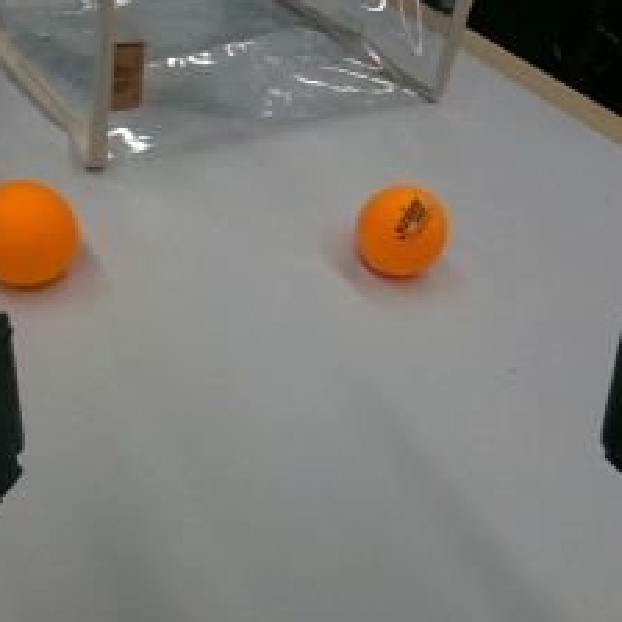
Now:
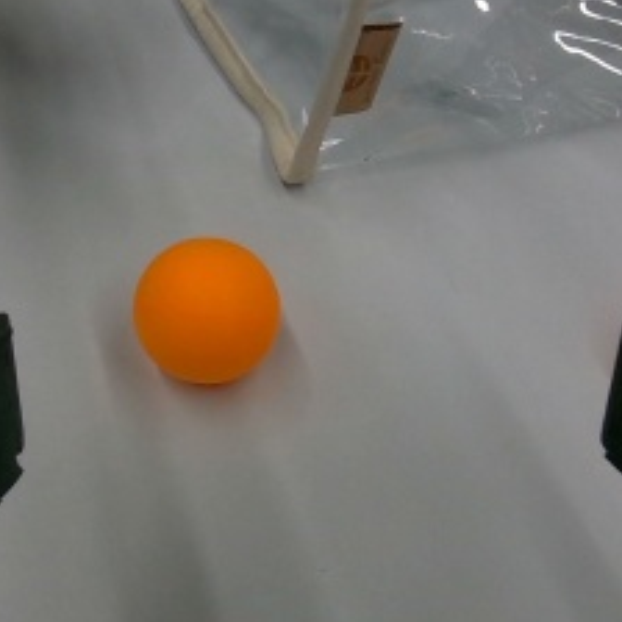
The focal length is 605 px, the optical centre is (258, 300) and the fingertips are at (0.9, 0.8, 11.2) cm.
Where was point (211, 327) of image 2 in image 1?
[24, 235]
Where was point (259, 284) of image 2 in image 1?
[61, 211]
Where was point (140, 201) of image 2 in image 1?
out of view
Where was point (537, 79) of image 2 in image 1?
[279, 92]
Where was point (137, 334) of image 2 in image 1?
out of view
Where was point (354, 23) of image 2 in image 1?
[106, 40]
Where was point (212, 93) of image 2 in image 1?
[29, 117]
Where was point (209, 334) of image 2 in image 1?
[23, 241]
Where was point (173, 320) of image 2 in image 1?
out of view
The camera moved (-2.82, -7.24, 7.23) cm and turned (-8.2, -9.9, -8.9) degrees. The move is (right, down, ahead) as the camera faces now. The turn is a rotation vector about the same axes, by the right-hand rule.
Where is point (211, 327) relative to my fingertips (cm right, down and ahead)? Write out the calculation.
Match in image 1: (24, 235)
Lens distortion: small
Without the rotation = (24, 235) rotated by (8.2, 9.9, 8.9) degrees = (152, 124)
Shift in y = 124 - 327 = -203 px
Pixels from centre = 124 - 300 = -176 px
Depth = (focal length * move down - pixels from centre * move ahead) / shift = (605 * (-7.24) - (-176) * 7.23) / (-203) = (-4380.2 - (-1272.48)) / (-203) = -3107.72 / (-203) = 15.3 cm
Right of the camera = (x - centre x) * depth / focal length = (211 - 258) * 15.3 / 605 = -1.2 cm
Down from the camera = (y - centre y) * depth / focal length = (327 - 300) * 15.3 / 605 = 0.7 cm
Offset = (right, down, depth) - fingertips = (-1.2, 0.7, 15.3) - (0.9, 0.8, 11.2) = (-2.1, -0.1, 4.1) cm
Between the fingers? no
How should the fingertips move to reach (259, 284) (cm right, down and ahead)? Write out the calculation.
Match in image 1: (61, 211)
Lens distortion: small
Without the rotation = (61, 211) rotated by (8.2, 9.9, 8.9) degrees = (189, 104)
Shift in y = 104 - 284 = -180 px
Pixels from centre = 104 - 300 = -196 px
Depth = (focal length * move down - pixels from centre * move ahead) / shift = (605 * (-7.24) - (-196) * 7.23) / (-180) = (-4380.2 - (-1417.08)) / (-180) = -2963.12 / (-180) = 16.5 cm
Right of the camera = (x - centre x) * depth / focal length = (259 - 258) * 16.5 / 605 = 0.0 cm
Down from the camera = (y - centre y) * depth / focal length = (284 - 300) * 16.5 / 605 = -0.4 cm
Offset = (right, down, depth) - fingertips = (0.0, -0.4, 16.5) - (0.9, 0.8, 11.2) = (-0.9, -1.2, 5.3) cm
Between the fingers? no
